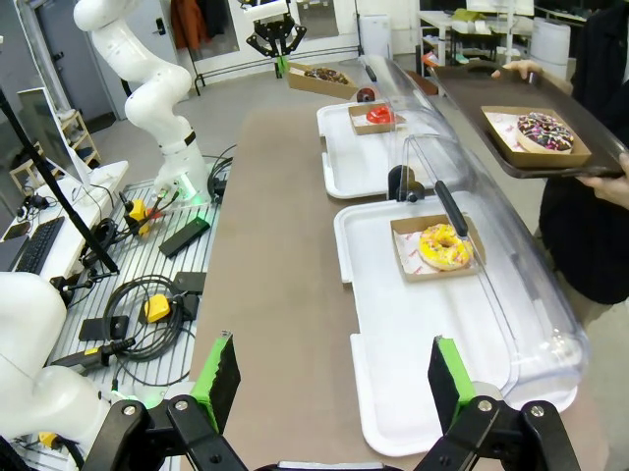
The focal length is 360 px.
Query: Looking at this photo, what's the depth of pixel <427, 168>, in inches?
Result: Estimated at 18.8in.
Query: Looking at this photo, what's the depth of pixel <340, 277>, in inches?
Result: Estimated at 23.8in.
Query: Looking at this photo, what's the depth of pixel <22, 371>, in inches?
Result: Estimated at 12.0in.
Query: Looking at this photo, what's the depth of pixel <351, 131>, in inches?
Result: Estimated at 37.0in.
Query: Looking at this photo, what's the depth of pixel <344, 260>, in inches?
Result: Estimated at 23.4in.
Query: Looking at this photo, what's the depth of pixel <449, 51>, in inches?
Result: Estimated at 108.3in.
